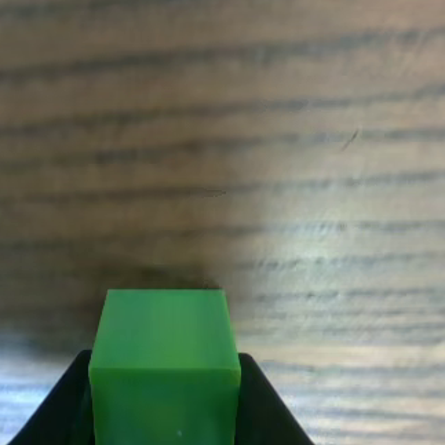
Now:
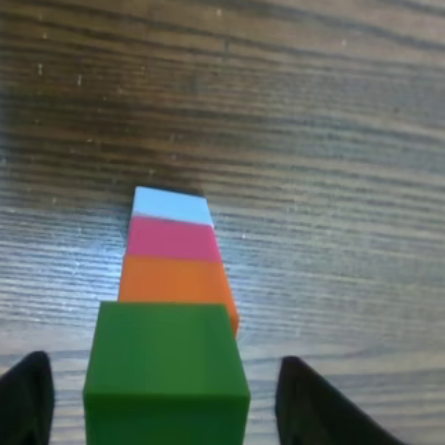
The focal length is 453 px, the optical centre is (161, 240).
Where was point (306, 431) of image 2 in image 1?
on the gripper
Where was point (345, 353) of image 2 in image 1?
out of view
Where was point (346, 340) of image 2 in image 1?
out of view
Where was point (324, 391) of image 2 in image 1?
on the gripper
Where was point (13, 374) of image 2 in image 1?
on the gripper
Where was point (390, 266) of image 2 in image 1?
out of view
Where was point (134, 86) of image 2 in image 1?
out of view
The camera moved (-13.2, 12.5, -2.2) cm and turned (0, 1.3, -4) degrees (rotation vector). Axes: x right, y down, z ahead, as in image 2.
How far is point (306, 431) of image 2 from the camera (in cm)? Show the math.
Same point in image 1: it moves with the camera, so can't triangulate
Estimated depth ≈ 8.6 cm
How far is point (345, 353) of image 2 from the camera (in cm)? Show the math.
Same point in image 1: out of view, so can't triangulate
Estimated depth ≈ 19.3 cm
